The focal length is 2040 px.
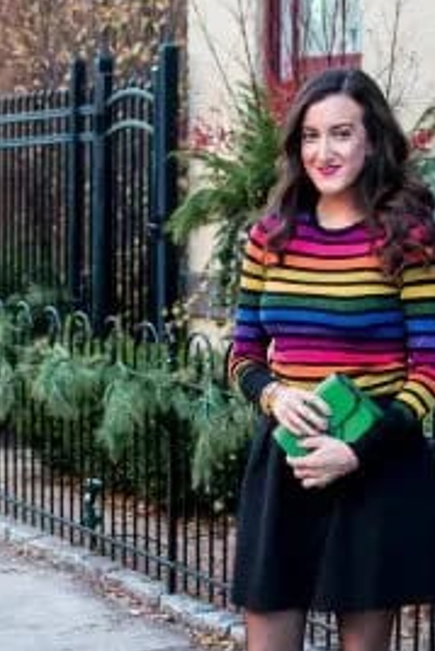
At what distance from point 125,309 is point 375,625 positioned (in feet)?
22.9

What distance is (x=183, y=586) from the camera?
8.33 metres

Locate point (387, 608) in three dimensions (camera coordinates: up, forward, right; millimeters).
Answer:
(-647, 4636, 389)

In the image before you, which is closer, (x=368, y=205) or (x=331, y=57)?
(x=368, y=205)

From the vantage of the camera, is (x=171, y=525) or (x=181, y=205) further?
(x=181, y=205)

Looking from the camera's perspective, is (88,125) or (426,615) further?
(88,125)

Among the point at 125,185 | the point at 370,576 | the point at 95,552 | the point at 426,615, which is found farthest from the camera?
the point at 125,185

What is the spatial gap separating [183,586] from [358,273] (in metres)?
3.87

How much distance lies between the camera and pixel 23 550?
372 inches

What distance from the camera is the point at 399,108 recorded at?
993 cm

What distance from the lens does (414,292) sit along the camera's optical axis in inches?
184

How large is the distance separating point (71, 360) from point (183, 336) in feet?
4.77

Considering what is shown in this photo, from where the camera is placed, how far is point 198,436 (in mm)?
8014

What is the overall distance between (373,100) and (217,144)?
611 centimetres

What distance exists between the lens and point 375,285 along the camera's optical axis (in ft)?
15.3

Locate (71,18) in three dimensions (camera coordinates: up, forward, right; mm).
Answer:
(2732, 18205, -1294)

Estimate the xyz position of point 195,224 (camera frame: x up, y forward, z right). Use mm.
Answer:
(498, 10084, -108)

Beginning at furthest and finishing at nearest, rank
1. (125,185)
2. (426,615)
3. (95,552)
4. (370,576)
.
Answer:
(125,185) > (95,552) > (426,615) > (370,576)

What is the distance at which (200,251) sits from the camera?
38.5 feet

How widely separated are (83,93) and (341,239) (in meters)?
6.91

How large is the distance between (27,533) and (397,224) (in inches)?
205

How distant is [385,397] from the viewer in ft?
15.4

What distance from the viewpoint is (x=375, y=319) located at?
4669mm
